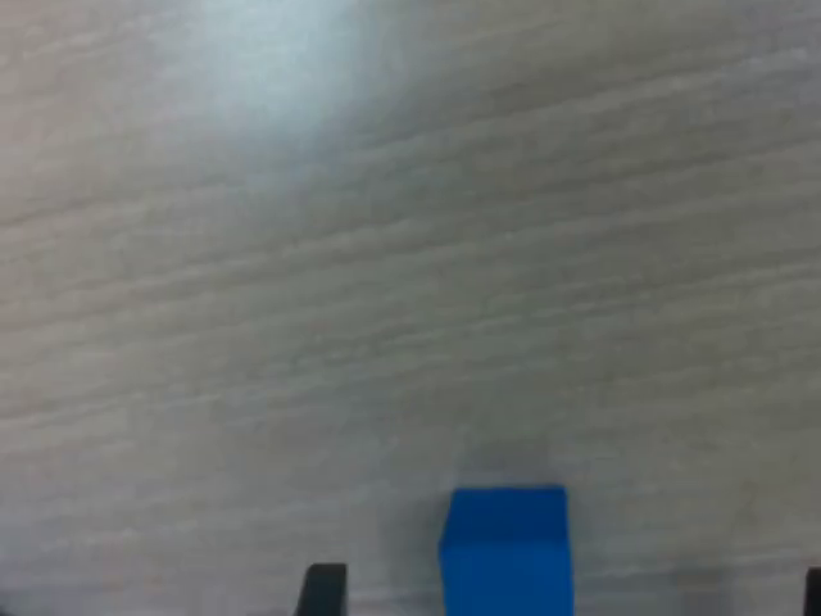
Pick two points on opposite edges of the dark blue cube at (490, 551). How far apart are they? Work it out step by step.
Physical size ≈ 2.5 cm
Endpoints: (440, 551), (570, 551)
Size in pixels = 570 − 440 = 130 px
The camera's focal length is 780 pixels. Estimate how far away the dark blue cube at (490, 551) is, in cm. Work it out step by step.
Distance from the camera = focal length × physical size / size in pixels = 780 × 2.5 / 130 = 15.0 cm
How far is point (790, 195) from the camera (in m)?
0.157
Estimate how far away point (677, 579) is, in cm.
17.6
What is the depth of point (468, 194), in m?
0.167
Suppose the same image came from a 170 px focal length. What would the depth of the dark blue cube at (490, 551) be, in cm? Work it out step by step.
Distance from the camera = focal length × physical size / size in pixels = 170 × 2.5 / 130 = 3.3 cm
